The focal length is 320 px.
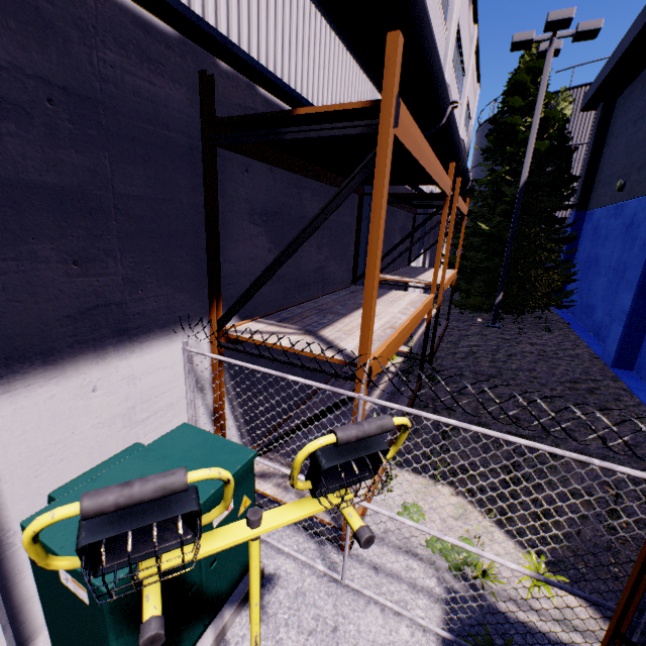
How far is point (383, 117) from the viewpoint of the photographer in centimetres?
241

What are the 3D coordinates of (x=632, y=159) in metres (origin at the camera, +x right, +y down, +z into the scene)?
(11.52, -6.07, 12.03)

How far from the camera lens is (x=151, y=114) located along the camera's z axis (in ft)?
8.96

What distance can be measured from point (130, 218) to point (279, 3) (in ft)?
11.0

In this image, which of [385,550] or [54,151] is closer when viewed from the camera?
[54,151]

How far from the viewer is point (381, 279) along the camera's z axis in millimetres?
9539

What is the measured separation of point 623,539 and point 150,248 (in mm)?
6311

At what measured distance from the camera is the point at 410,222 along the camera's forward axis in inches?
488

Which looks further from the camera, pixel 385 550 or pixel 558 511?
pixel 558 511

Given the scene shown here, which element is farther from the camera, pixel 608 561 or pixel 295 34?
pixel 295 34

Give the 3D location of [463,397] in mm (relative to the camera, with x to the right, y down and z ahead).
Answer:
(3174, 1672, 7281)

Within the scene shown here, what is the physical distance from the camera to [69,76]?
218cm

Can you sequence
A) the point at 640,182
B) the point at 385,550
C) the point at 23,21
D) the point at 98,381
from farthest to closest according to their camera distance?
the point at 640,182 > the point at 385,550 > the point at 98,381 > the point at 23,21

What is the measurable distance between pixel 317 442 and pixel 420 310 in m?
4.63

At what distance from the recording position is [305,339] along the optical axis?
3676 mm

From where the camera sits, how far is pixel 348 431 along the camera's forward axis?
116 cm

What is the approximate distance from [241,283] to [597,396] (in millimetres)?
8663

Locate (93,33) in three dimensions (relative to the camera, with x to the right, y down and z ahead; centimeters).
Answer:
(-161, -203, 226)

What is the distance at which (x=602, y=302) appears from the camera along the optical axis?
12.4 m

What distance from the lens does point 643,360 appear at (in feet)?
28.8

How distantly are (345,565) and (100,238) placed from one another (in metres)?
3.66

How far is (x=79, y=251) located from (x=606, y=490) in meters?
7.10

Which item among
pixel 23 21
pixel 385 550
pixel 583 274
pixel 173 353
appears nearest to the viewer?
pixel 23 21
